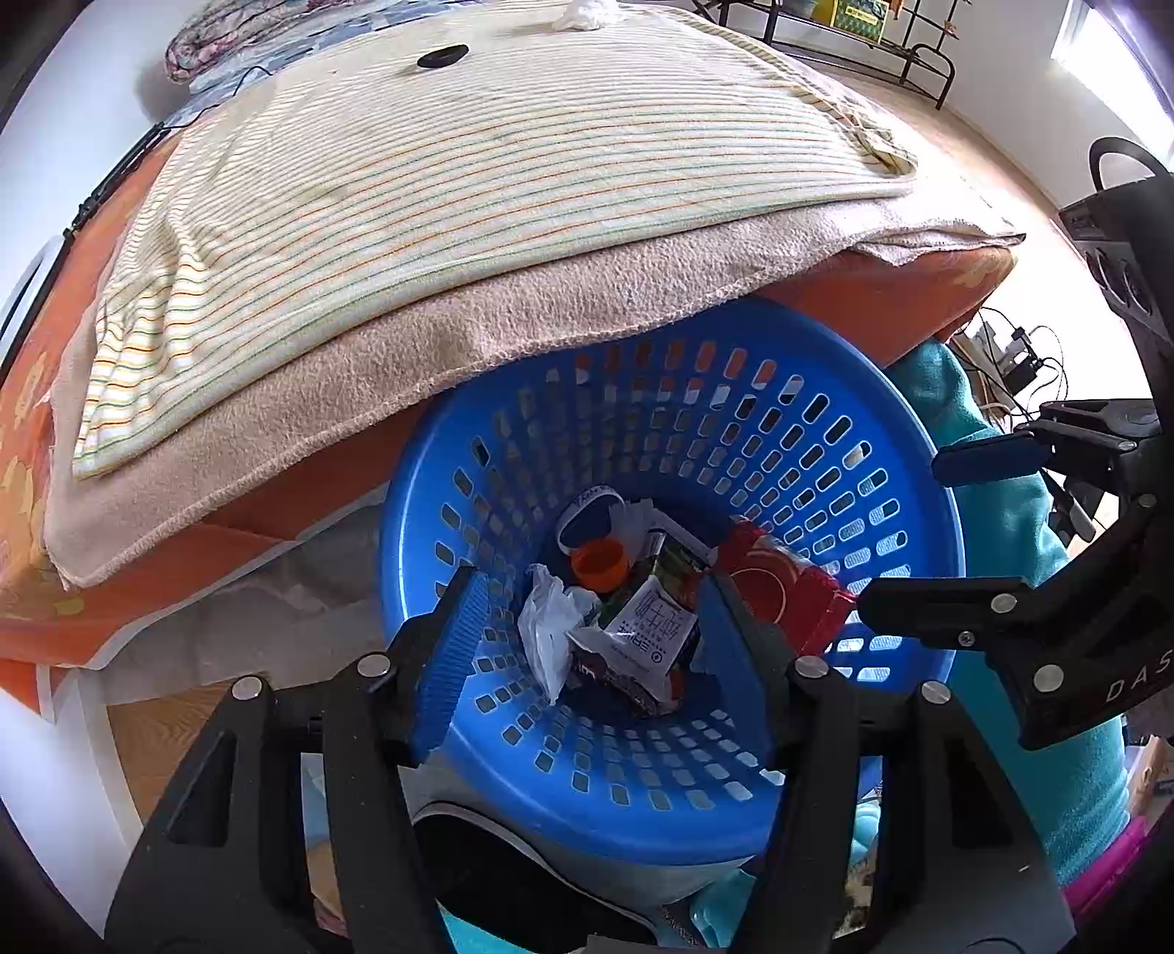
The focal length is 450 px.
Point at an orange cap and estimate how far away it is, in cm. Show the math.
Location: (602, 562)
Edge pixels: (576, 579), (626, 552)
Size in the image = sqrt((626 - 576)^2 + (579 - 552)^2) = 57 px
Actual size ≈ 4.6 cm
Depth = focal length * actual size / size in the image = 450 * 4.6 / 57 = 36.3 cm
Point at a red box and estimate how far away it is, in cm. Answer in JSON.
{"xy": [782, 599], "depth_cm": 24.5}
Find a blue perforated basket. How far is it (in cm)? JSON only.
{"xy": [808, 412], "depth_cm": 22.8}
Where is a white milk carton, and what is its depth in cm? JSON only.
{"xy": [650, 624], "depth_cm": 32.7}
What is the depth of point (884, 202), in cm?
16.8
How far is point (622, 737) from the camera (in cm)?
25.3
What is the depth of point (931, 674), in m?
0.129
